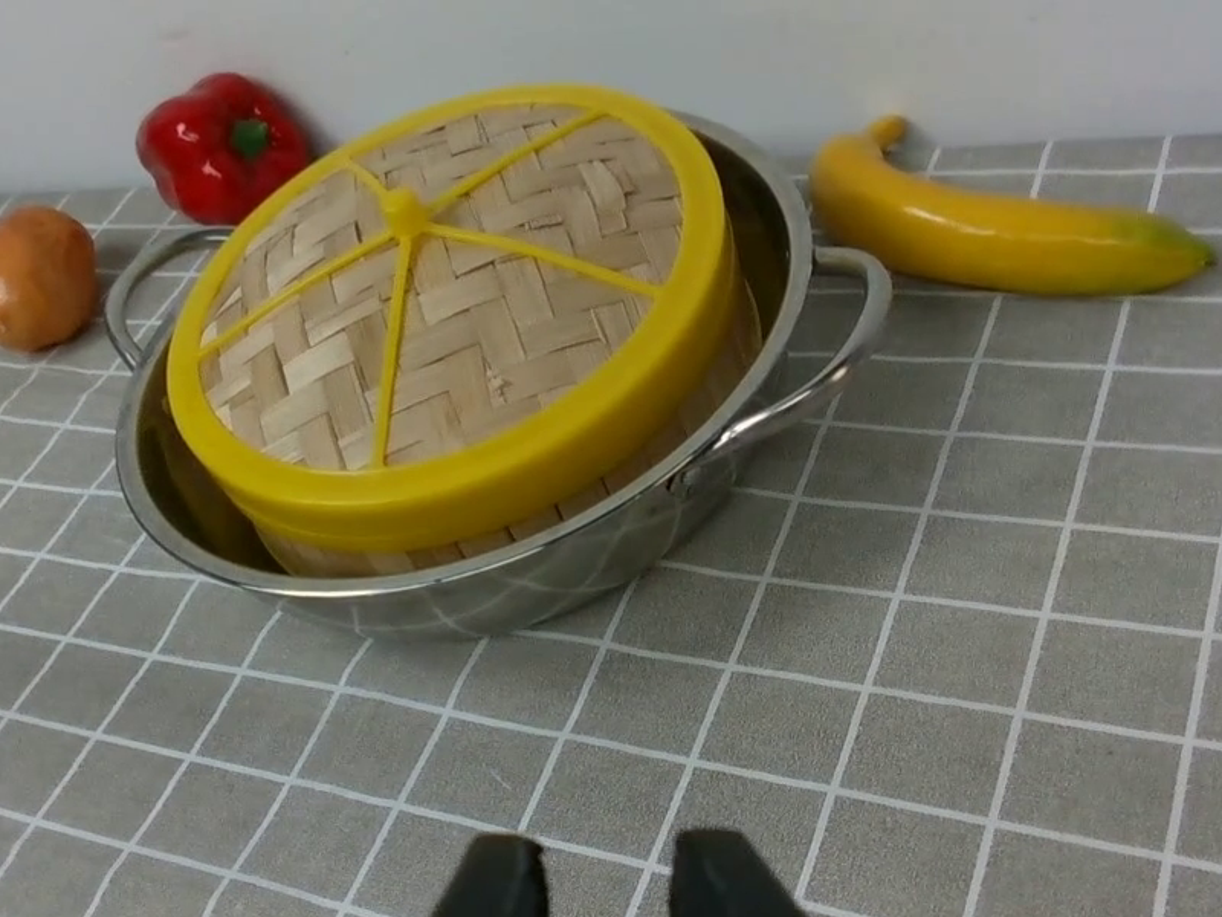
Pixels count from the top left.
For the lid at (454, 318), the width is 219 millimeters.
